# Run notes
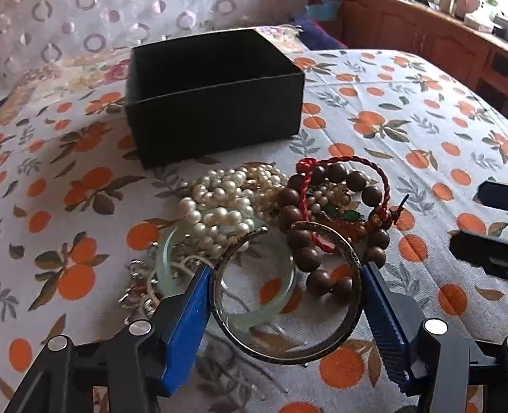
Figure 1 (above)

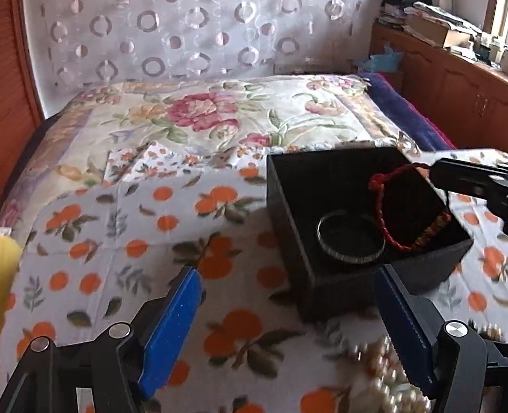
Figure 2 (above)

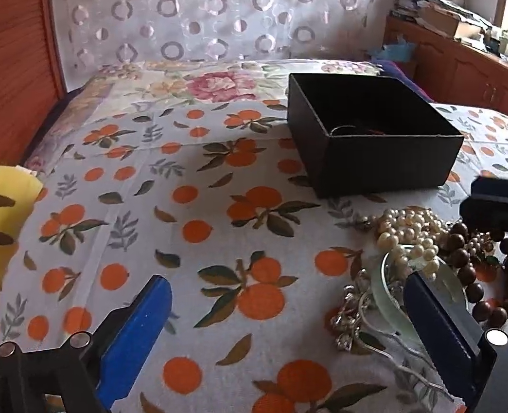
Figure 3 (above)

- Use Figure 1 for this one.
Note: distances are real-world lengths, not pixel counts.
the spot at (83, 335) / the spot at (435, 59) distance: 161 centimetres.
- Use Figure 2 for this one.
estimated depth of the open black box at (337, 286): 16 centimetres.
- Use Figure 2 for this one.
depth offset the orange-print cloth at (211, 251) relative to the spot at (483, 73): -81 centimetres.
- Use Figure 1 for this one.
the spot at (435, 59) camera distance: 114 centimetres.
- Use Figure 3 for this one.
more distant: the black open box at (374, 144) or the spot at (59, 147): The spot at (59, 147).
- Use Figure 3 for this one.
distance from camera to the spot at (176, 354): 15 centimetres.
